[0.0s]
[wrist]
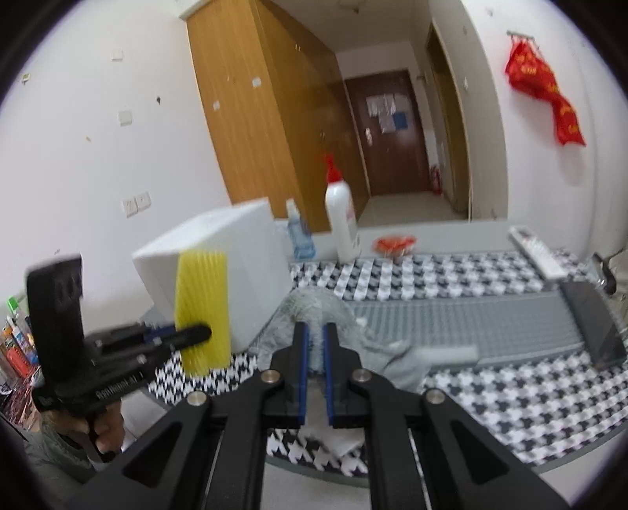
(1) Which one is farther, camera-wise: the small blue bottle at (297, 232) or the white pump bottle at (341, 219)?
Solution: the small blue bottle
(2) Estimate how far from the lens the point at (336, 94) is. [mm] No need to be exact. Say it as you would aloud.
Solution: two thousand five hundred four millimetres
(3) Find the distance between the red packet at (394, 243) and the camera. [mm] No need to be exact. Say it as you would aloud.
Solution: four hundred twenty-eight millimetres
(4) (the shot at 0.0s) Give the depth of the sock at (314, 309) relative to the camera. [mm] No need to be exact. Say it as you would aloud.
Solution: one hundred forty-one millimetres
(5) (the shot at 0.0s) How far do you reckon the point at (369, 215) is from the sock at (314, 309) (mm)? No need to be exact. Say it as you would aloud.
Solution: three thousand sixty-one millimetres
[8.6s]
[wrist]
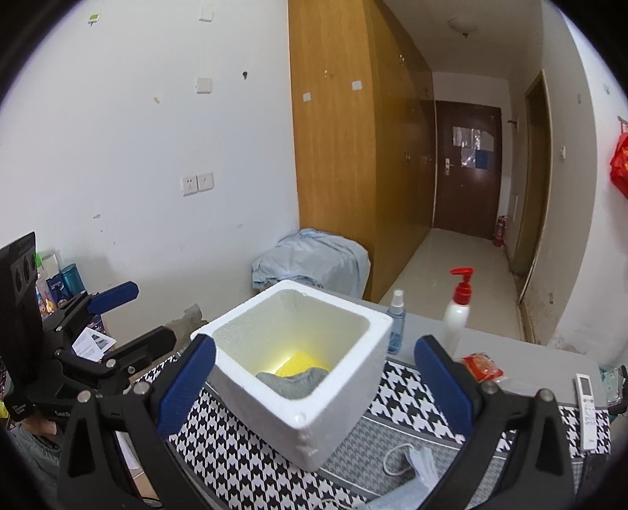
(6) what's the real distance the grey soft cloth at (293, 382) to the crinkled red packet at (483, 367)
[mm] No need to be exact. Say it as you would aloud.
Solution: three hundred twenty-eight millimetres
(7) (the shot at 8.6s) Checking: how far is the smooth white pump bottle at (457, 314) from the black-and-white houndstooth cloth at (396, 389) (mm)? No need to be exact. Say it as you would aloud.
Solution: one hundred fifty-seven millimetres
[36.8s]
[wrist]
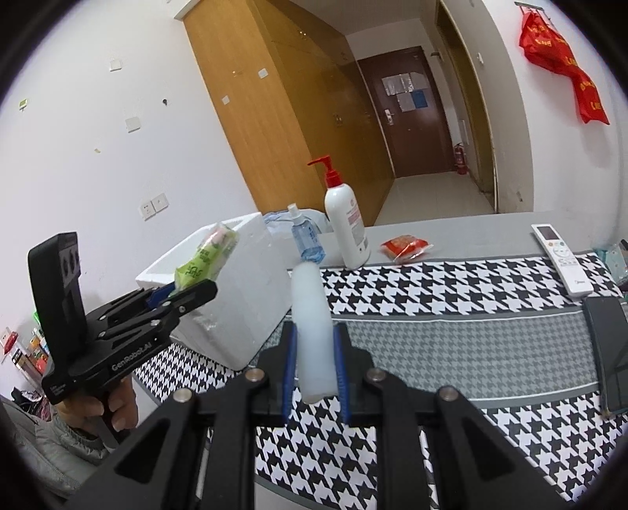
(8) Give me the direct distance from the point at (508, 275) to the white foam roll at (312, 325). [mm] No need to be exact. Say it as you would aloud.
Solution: three hundred fifteen millimetres
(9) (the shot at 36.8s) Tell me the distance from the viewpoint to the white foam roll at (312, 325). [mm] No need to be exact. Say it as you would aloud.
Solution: one hundred twenty-four millimetres
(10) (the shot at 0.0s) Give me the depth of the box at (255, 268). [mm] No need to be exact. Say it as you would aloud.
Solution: three hundred twenty-seven millimetres
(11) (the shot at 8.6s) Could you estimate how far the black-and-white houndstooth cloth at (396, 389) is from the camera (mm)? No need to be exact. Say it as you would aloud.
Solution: three hundred forty-four millimetres
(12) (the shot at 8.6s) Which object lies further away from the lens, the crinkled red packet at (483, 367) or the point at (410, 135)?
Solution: the point at (410, 135)
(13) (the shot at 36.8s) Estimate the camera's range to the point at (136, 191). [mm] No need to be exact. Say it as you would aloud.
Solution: nine hundred eighty-three millimetres
